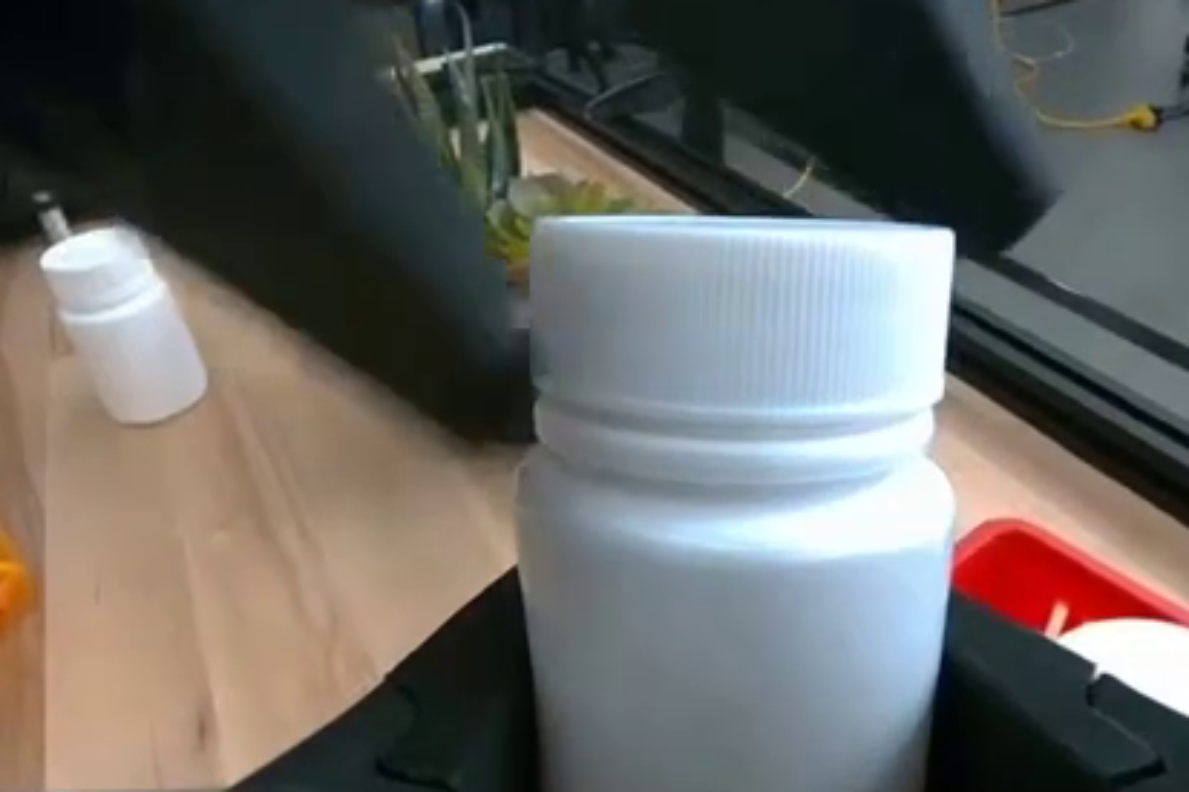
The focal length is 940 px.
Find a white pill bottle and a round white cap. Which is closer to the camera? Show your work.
White pill bottle: at (741, 577), depth ≈ 6.8 cm
Round white cap: at (1184, 669), depth ≈ 15.9 cm
Comparison: 6.8 < 15.9
Closer: white pill bottle
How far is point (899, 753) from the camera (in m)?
0.077
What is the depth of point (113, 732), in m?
0.255
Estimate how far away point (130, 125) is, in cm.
6.7
